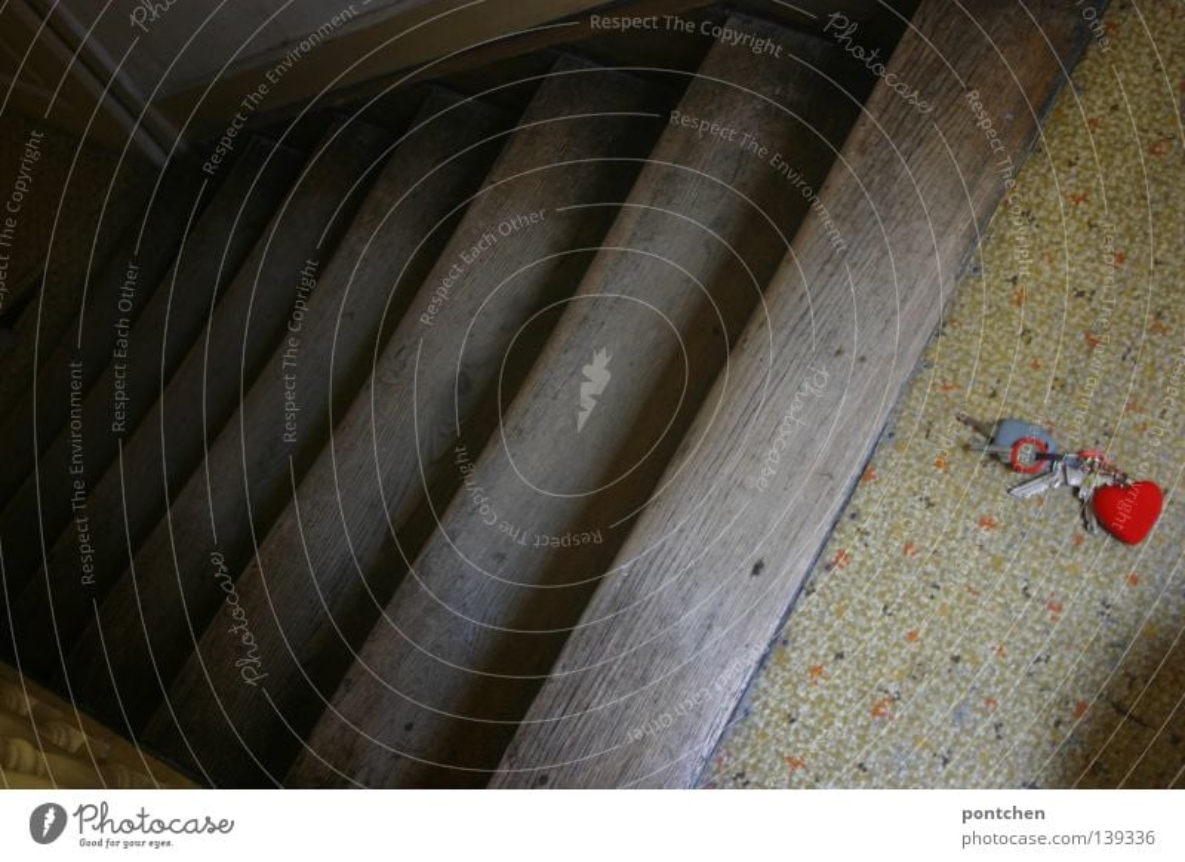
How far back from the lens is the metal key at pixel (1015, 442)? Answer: 95.5 centimeters
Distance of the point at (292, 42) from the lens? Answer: 127.0 centimeters
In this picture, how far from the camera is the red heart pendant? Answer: 93.5 centimeters
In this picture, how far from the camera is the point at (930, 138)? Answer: 97.6 centimeters
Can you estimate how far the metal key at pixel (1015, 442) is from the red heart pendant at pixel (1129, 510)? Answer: 8.5 centimeters
